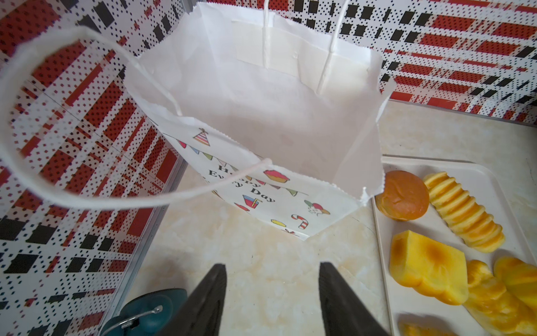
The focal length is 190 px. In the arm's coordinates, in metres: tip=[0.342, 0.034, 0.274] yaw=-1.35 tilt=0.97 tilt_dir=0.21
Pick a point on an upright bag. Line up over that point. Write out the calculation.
Upright bag: at (276, 101)
Going straight down, the gripper lands at: (268, 275)
Error right in the image ≈ 0.009 m
Error up in the image ≈ 0.209 m
Image right, in the arm's axes = (cos(yaw), sin(yaw)) = (cos(-1.35), sin(-1.35)) = (0.219, -0.976)
Image up, in the arm's axes = (-sin(yaw), cos(yaw)) = (0.976, 0.219)
Move = error right · image right + error up · image up = 0.009 · (0.219, -0.976) + 0.209 · (0.976, 0.219) = (0.206, 0.037) m
New position = tip + move = (0.342, 0.034) + (0.206, 0.037) = (0.548, 0.071) m
Length of the move = √(0.206² + 0.037²) = 0.209 m
Lined up before the move (within 0.02 m)? 0.209 ≥ 0.02, so no
